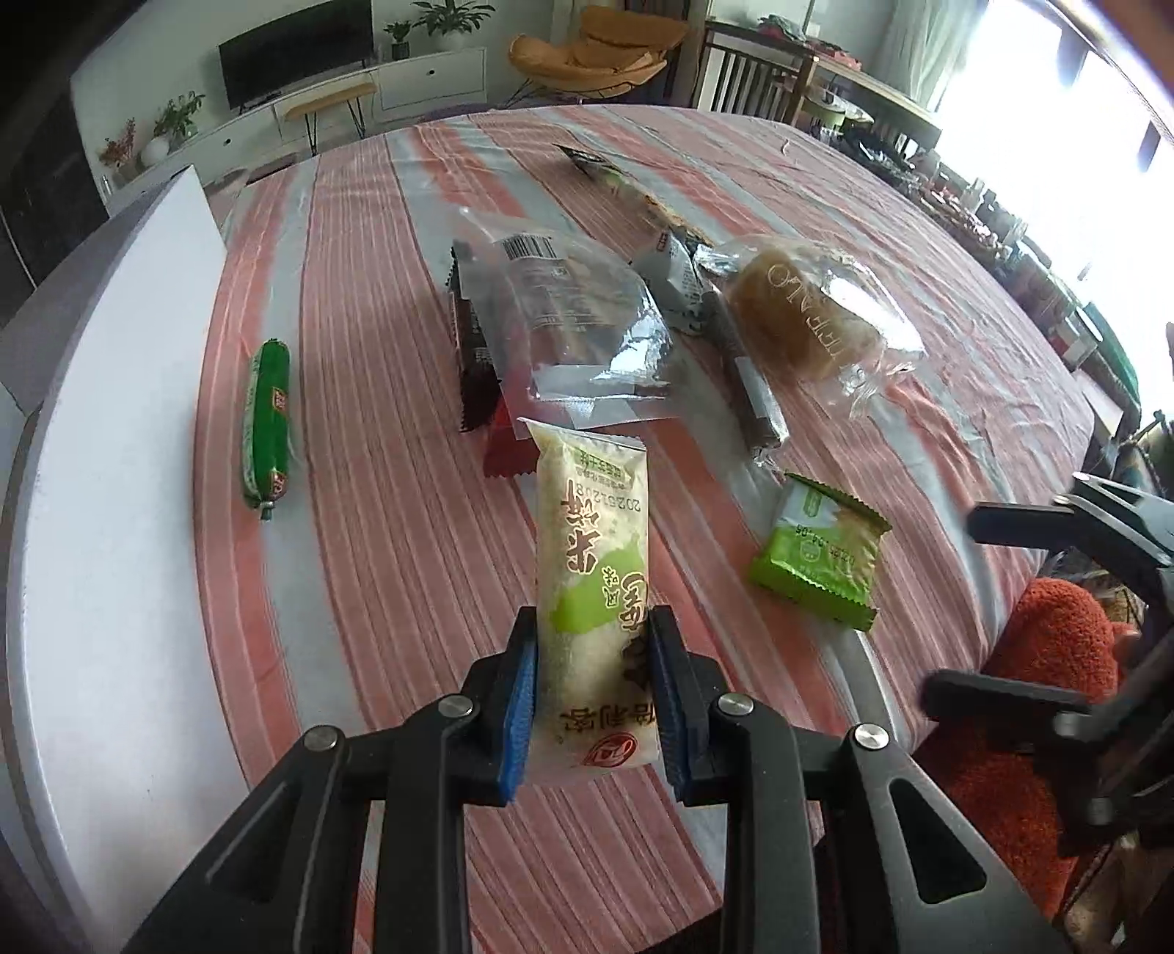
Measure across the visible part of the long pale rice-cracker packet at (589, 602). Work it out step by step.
Actual size ~ 2.8 cm
Opposite edges: (536, 602), (648, 603)
Size in pixels = sqrt((648 - 536)**2 + (603 - 602)**2) = 112 px
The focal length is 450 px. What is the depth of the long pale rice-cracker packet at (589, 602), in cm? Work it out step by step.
Depth = focal length * actual size / size in pixels = 450 * 2.8 / 112 = 11.2 cm
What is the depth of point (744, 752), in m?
0.068
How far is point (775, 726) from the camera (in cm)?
7.1
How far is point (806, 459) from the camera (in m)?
0.198
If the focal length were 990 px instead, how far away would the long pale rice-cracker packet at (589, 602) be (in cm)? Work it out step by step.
Depth = focal length * actual size / size in pixels = 990 * 2.8 / 112 = 24.8 cm
